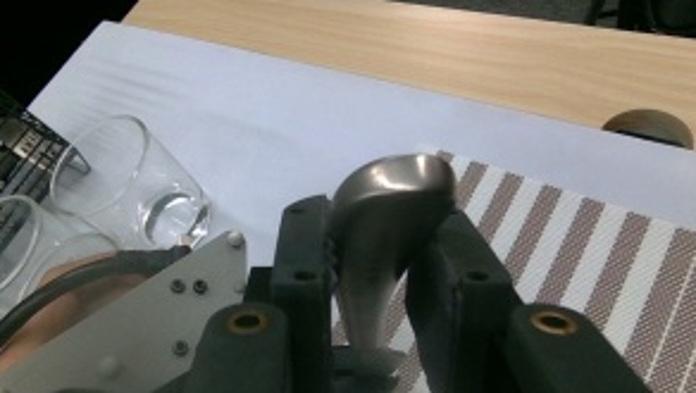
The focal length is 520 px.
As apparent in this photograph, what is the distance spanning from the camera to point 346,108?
0.381m

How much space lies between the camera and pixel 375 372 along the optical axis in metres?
0.243

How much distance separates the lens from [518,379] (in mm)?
65

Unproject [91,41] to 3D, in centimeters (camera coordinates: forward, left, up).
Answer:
(55.7, 28.1, 17.0)

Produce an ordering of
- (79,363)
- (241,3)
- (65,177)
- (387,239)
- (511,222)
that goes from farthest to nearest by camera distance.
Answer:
(241,3), (65,177), (511,222), (79,363), (387,239)

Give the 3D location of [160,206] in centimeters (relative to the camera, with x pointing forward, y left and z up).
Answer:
(34.5, 12.7, -0.6)

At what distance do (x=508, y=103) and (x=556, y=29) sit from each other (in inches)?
2.78

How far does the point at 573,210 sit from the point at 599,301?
5.2 cm

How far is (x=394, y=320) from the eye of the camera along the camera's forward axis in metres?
0.289

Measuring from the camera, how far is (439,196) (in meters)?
0.081

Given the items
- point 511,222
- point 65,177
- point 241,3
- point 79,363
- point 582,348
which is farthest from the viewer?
point 241,3

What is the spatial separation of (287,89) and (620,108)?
235mm

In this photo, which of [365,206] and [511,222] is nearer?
[365,206]

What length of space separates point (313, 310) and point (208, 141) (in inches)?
14.13

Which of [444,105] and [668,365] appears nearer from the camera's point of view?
[668,365]

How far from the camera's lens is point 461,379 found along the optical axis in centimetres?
7.9

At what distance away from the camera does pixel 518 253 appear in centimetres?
28.6

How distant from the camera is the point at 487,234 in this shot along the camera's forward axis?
29.7 centimetres

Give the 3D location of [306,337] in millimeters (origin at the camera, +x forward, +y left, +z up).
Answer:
(76, 6, -21)

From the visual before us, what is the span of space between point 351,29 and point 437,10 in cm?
7.4

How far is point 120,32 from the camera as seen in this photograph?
1.789 ft
